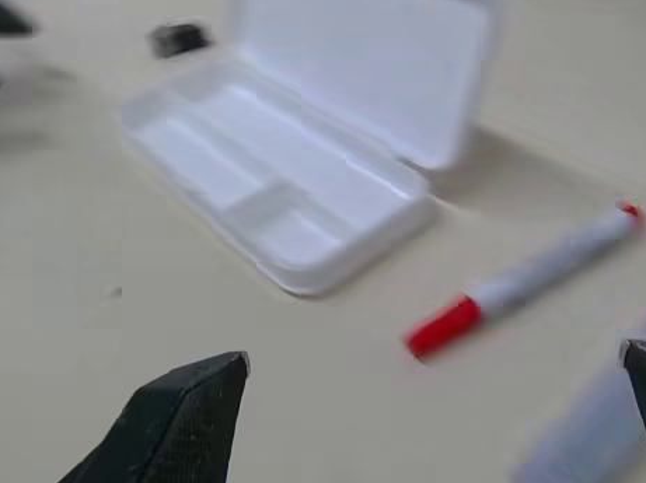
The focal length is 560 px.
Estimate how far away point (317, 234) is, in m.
0.26
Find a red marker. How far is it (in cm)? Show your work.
Position in the image: (517, 286)
Edges: (517, 266), (534, 297)
Apparent size = sqrt((534 - 517)^2 + (297 - 266)^2) = 35 px
Real size ≈ 1.5 cm
Depth = focal length * real size / apparent size = 560 * 1.5 / 35 = 24.0 cm
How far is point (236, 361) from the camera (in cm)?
9.7
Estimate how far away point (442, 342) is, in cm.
22.2
